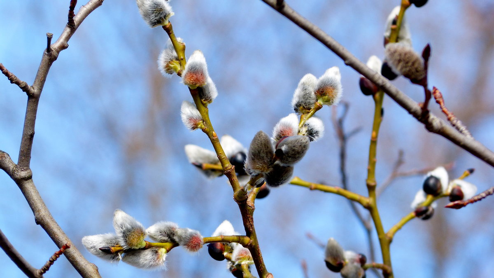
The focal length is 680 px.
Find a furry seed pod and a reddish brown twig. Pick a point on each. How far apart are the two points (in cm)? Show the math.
Furry seed pod: at (146, 258), depth ≈ 28.2 cm
Reddish brown twig: at (450, 114), depth ≈ 29.6 cm
Gap across the image ≈ 14.4 cm
Depth gap = 29.6 - 28.2 = 1.4 cm
Total distance = √(gap across the image² + depth gap²) = √(14.4² + 1.4²) = 14.5 cm
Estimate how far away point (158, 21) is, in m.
0.29
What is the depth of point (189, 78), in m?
0.28
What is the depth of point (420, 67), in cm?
25.4
